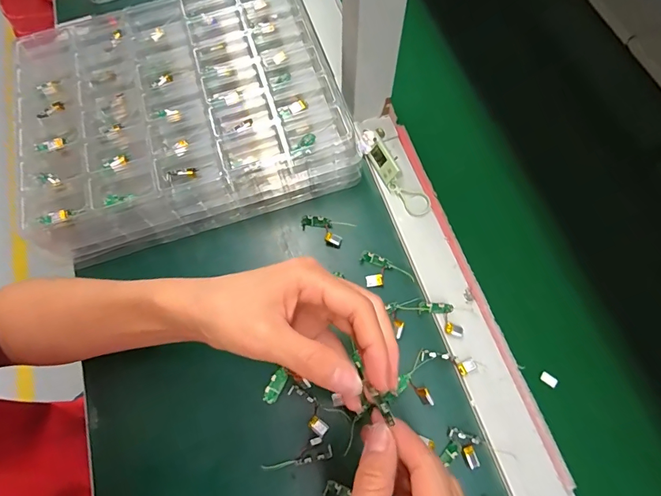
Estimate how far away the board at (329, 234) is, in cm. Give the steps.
Edge pixels: (305, 215), (355, 226)
Physical size ~ 4.8 cm
Size in pixels = sqrt((355 - 305)**2 + (226 - 215)**2) = 51 px
Focal length ~ 400 px
Distance = focal length * physical size / size in pixels = 400 * 4.8 / 51 = 37.6 cm
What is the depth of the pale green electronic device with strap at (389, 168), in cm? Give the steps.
Edge pixels: (357, 130), (425, 214)
Physical size ~ 10.7 cm
Size in pixels = sqrt((425 - 357)**2 + (214 - 130)**2) = 108 px
Distance = focal length * physical size / size in pixels = 400 * 10.7 / 108 = 39.6 cm
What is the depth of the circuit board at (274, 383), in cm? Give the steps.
Edge pixels: (284, 369), (266, 403)
Physical size ~ 3.2 cm
Size in pixels = sqrt((284 - 266)**2 + (403 - 369)**2) = 38 px
Distance = focal length * physical size / size in pixels = 400 * 3.2 / 38 = 33.7 cm
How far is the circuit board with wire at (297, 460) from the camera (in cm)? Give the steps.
Edge pixels: (263, 469), (332, 448)
Physical size ~ 5.5 cm
Size in pixels = sqrt((332 - 263)**2 + (469 - 448)**2) = 72 px
Distance = focal length * physical size / size in pixels = 400 * 5.5 / 72 = 30.6 cm
